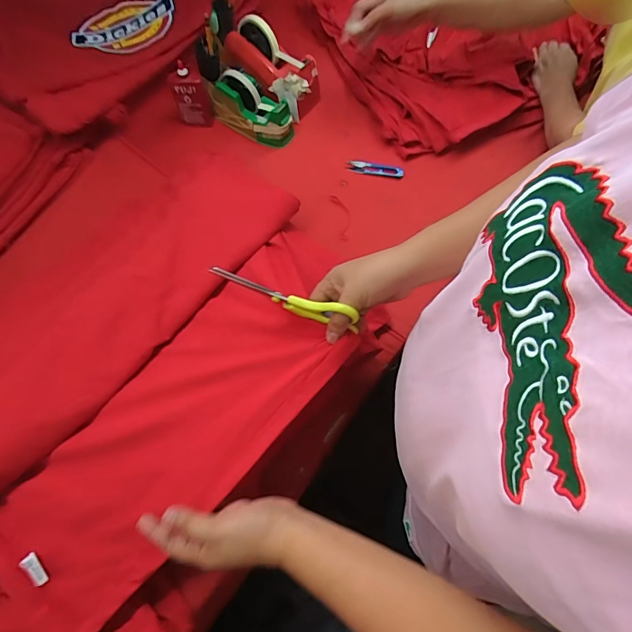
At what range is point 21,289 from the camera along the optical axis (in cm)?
57.8

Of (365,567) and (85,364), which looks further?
(85,364)

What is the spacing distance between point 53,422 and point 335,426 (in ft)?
1.137

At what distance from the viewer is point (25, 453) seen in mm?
446

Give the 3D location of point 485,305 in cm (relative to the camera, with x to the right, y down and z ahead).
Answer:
(11.7, -0.7, 28.1)

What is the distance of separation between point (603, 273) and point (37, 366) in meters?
0.562

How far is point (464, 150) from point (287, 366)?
1.827ft

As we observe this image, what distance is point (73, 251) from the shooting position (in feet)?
1.996

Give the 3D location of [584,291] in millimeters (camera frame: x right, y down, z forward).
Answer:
(142, -13, 216)

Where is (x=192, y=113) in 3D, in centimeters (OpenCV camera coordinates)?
(-22.6, -37.0, 73.8)

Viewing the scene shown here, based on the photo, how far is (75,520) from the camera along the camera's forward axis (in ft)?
1.476

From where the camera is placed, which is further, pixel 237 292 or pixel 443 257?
pixel 237 292

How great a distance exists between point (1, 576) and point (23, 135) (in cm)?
60.4

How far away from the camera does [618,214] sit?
0.675 feet

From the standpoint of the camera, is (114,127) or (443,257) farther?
(114,127)

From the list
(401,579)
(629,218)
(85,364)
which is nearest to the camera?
(629,218)

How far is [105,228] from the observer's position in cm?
65.1

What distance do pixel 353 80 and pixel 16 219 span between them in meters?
0.645

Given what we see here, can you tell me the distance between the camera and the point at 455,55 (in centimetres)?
79.1

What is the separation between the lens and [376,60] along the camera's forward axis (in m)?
0.804

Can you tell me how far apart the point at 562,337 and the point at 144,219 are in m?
0.590

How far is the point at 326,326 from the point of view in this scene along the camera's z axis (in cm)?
49.4

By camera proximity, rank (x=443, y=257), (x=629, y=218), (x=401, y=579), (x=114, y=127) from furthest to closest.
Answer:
(x=114, y=127)
(x=443, y=257)
(x=401, y=579)
(x=629, y=218)
